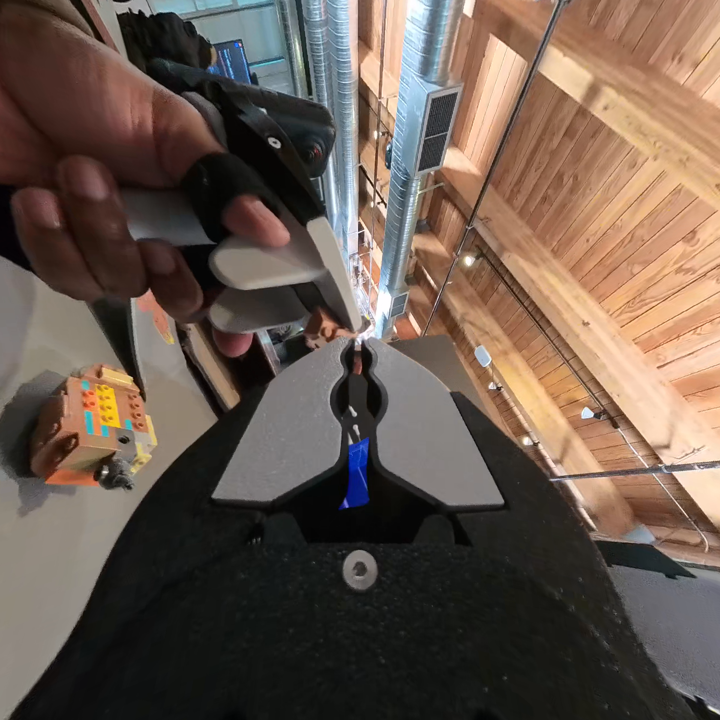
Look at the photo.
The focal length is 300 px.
**Point column 523, row 503 vs point column 658, row 688: how much deeper into the scene is the first (m)? Number only.**
0.02

**How far does the camera sit from point column 678, row 299 (m)? Number only.**
2.05

**For this image, determine the depth of point column 250, row 626. (in m) Number only.**
0.04

**Depth estimate for point column 494, row 54, please. (in m) Number only.**
2.60

**camera to point column 631, row 183 distance pls
(in m) Number only.**
2.05

**What's the depth to point column 623, row 13 (m)? Number only.**
1.78

**Straight-line distance, point column 623, row 13 to point column 523, row 503 (m)? Number only.**
3.09

